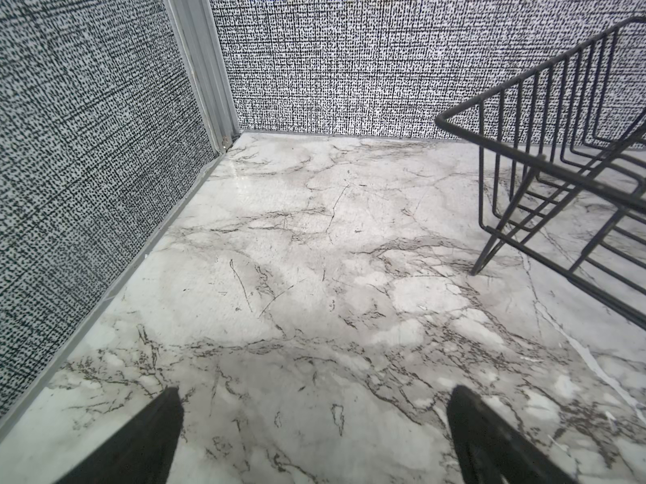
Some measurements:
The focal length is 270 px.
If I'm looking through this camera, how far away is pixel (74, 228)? 0.261 m
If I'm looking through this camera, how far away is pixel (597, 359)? 0.188 m
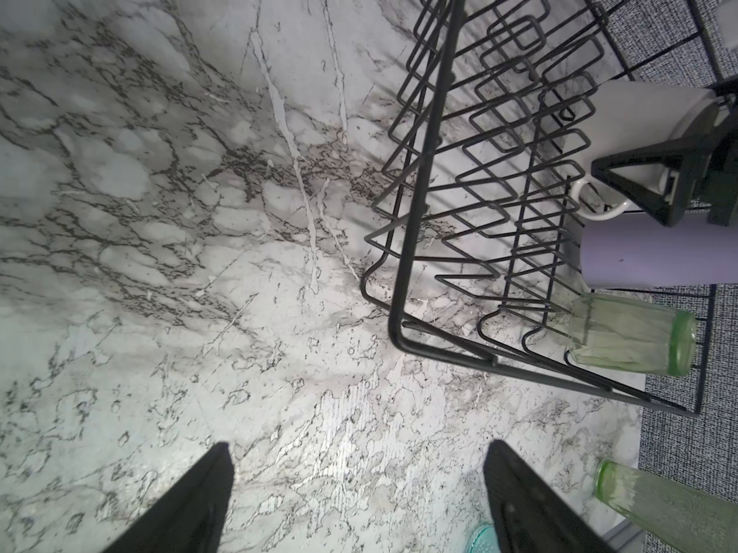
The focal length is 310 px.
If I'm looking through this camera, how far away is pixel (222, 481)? 0.084 m
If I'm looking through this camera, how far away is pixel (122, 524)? 0.156 m
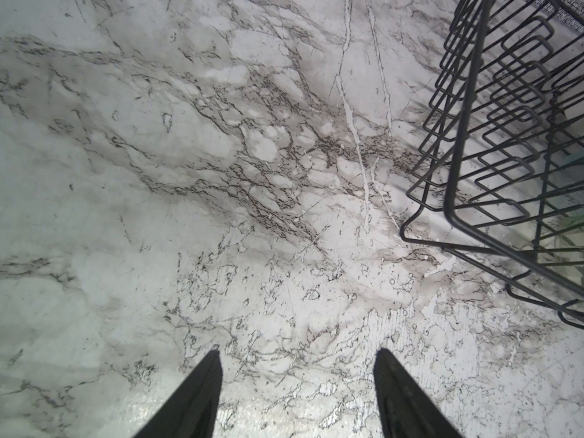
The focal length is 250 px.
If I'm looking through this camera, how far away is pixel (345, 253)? 0.231 m
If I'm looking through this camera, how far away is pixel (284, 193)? 0.226 m
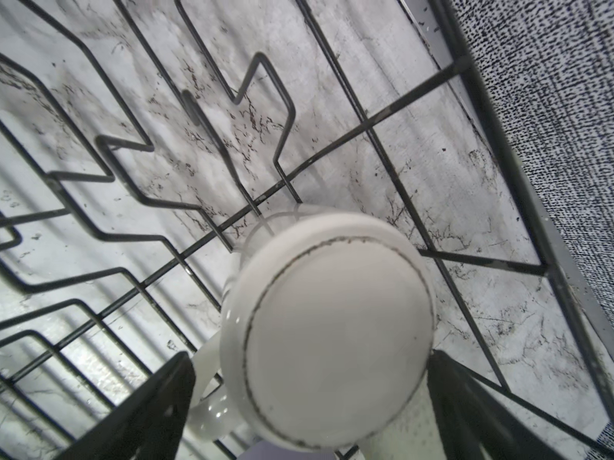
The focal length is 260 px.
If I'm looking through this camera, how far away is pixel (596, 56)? 0.172 m
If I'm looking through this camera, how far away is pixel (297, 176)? 0.185 m
